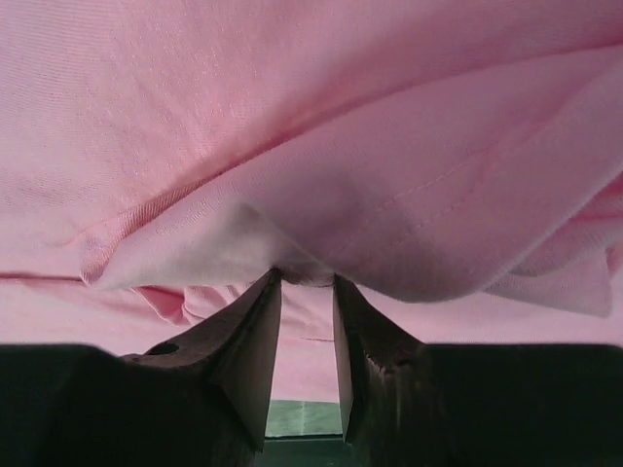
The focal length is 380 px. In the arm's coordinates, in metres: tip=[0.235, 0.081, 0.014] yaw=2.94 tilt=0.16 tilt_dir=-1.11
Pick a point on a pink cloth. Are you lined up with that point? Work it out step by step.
Pink cloth: pixel (422, 150)
Where the gripper would land: (305, 278)
Gap right in the image: about 0.033 m
Gap up in the image: about 0.065 m
Image right, in the arm's axes = (cos(yaw), sin(yaw)) = (cos(2.94), sin(2.94)) = (-0.980, 0.200)
Image up, in the arm's axes = (-sin(yaw), cos(yaw)) = (-0.200, -0.980)
Move = gap right * image right + gap up * image up = 0.033 * (-0.980, 0.200) + 0.065 * (-0.200, -0.980) = (-0.045, -0.057) m
New position = tip + move = (0.235, 0.081) + (-0.045, -0.057) = (0.190, 0.024) m
Length of the move = sqrt((-0.045)^2 + (-0.057)^2) = 0.073 m
Lined up (within 0.02 m)? 0.073 >= 0.02, so no
